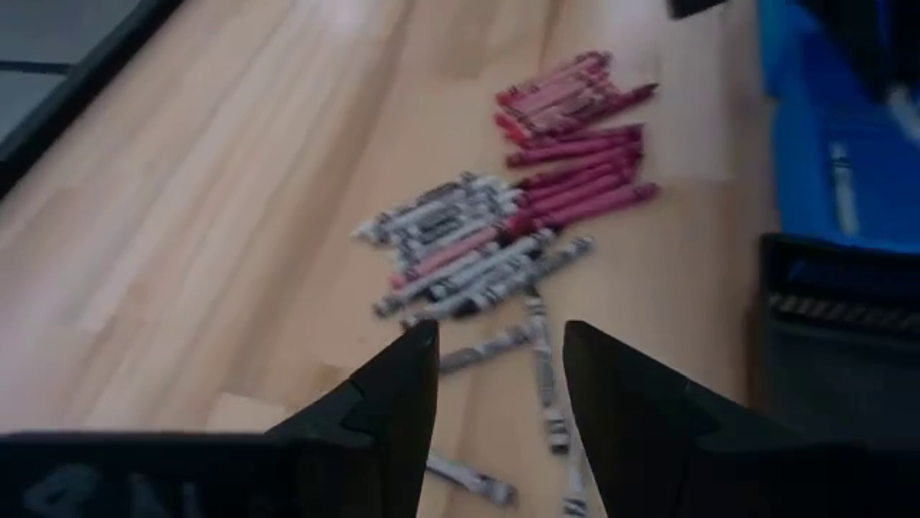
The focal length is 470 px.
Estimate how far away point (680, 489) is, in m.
0.061
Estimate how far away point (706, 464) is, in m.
0.056
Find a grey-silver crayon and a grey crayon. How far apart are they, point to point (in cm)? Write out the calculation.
Grey-silver crayon: pixel (449, 287), depth: about 26.1 cm
Grey crayon: pixel (457, 474), depth: about 21.2 cm
Gap in the image plane: about 8.3 cm
Depth gap = 26.1 - 21.2 = 4.9 cm
Distance = sqrt(gap in the image plane^2 + depth gap^2) = sqrt(8.3^2 + 4.9^2) = 9.6 cm
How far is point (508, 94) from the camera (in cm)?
34.1
